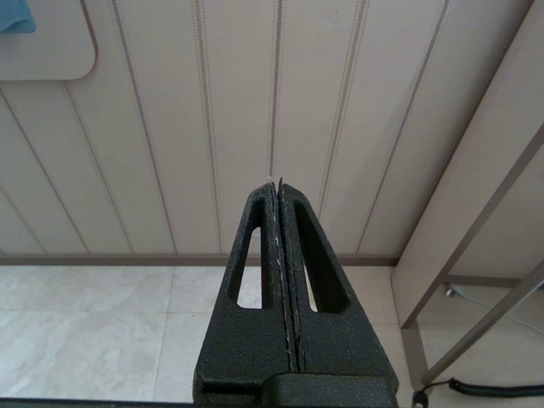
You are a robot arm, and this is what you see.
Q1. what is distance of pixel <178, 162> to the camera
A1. Around 73.5 centimetres

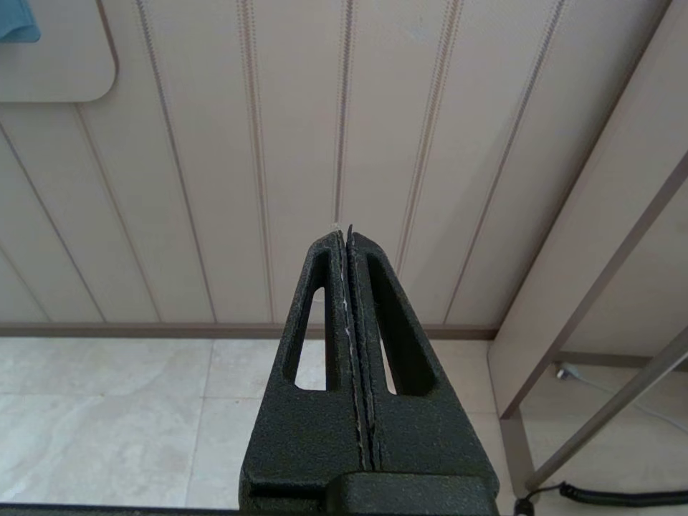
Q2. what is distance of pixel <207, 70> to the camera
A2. Around 57.0 centimetres

